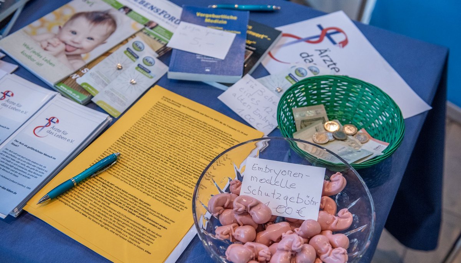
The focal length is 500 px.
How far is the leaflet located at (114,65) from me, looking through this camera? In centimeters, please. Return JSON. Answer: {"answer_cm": 88.9}
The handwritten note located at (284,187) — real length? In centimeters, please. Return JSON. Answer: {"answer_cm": 11.0}
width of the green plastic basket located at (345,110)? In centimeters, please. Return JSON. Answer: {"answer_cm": 20.5}
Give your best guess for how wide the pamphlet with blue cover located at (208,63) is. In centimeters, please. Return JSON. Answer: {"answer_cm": 14.5}
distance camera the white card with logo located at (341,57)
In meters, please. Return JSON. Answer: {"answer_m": 0.942}
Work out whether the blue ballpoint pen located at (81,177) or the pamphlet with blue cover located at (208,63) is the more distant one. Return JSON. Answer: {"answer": "pamphlet with blue cover"}
